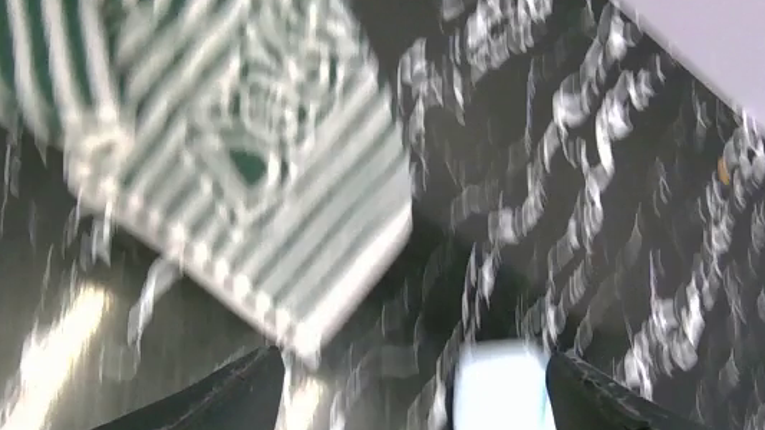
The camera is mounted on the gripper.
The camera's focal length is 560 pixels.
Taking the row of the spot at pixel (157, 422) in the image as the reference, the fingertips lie above it.
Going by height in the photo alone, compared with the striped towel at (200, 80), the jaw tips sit lower.
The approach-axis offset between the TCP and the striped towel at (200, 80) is 20.5 centimetres.
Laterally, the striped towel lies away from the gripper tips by 12.1 centimetres left.
